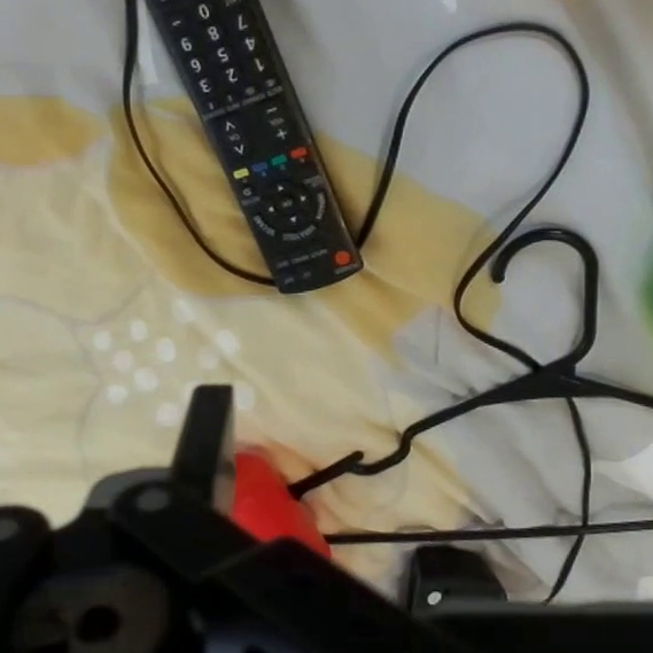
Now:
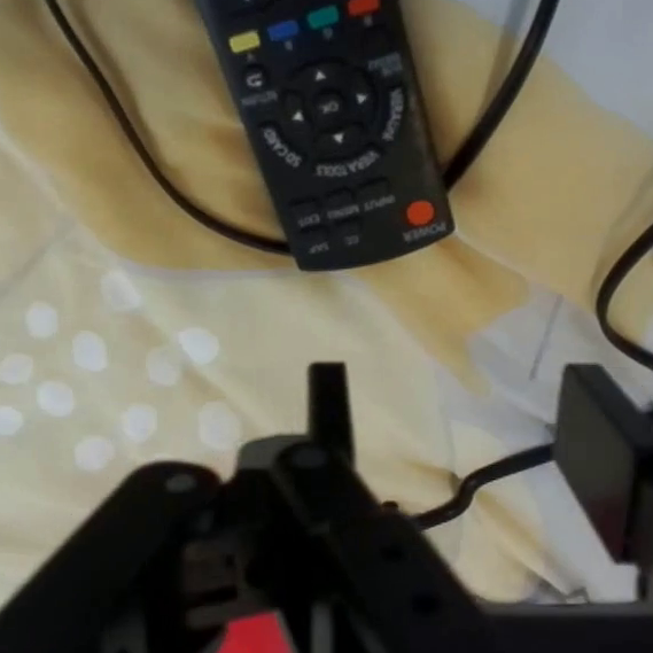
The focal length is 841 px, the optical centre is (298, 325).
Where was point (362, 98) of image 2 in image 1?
[303, 198]
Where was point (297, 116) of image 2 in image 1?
[271, 209]
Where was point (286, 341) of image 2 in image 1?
[278, 339]
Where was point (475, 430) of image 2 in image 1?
[403, 398]
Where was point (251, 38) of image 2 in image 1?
[244, 171]
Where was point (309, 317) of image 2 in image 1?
[291, 323]
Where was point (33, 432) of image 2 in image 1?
[132, 401]
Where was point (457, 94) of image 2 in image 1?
[355, 192]
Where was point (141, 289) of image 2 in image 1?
[193, 309]
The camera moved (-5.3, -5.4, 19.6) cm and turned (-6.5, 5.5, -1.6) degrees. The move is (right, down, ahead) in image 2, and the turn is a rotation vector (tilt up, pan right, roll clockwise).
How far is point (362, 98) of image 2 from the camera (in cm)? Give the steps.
Match in image 1: (303, 198)
Lens distortion: small
Corrected for the turn = (303, 198) rotated by (6.5, -5.5, 1.6) degrees = (226, 97)
Parallax in x = 226 - 362 = -136 px
Pixels from centre = 226 - 298 = -72 px
Depth = (focal length * move right - pixels from centre * move ahead) / parallax = (841 * (-5.3) - (-72) * 19.6) / (-136) = (-4457.3 - (-1411.2)) / (-136) = -3046.1 / (-136) = 22.4 cm
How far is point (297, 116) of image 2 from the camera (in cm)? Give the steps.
Match in image 1: (271, 209)
Lens distortion: small
Corrected for the turn = (271, 209) rotated by (6.5, -5.5, 1.6) degrees = (193, 107)
Parallax in x = 193 - 297 = -104 px
Pixels from centre = 193 - 298 = -105 px
Depth = (focal length * move right - pixels from centre * move ahead) / parallax = (841 * (-5.3) - (-105) * 19.6) / (-104) = (-4457.3 - (-2058)) / (-104) = -2399.3 / (-104) = 23.1 cm
